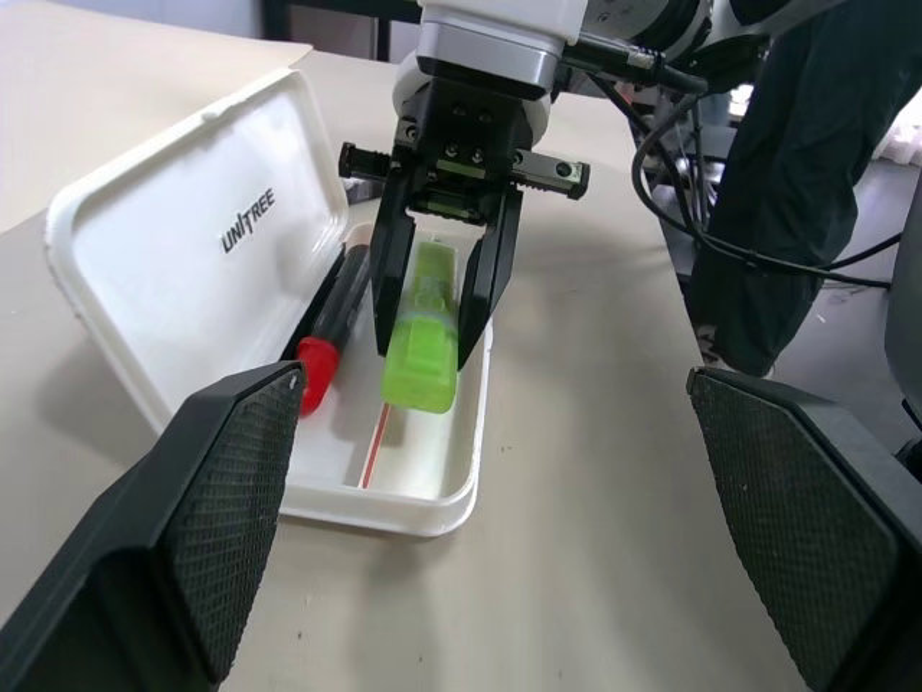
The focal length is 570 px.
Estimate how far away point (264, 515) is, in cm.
8.2
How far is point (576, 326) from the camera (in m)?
0.278
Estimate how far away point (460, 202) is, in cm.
21.8
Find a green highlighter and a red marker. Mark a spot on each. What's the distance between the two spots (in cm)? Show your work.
Green highlighter: pixel (421, 364), depth ≈ 18.6 cm
Red marker: pixel (321, 349), depth ≈ 21.7 cm
Difference in the image plane ≈ 4.0 cm
Depth difference = 21.7 - 18.6 = 3.1 cm
Distance = √(difference in the image plane² + depth difference²) = √(4.0² + 3.1²) = 5.1 cm
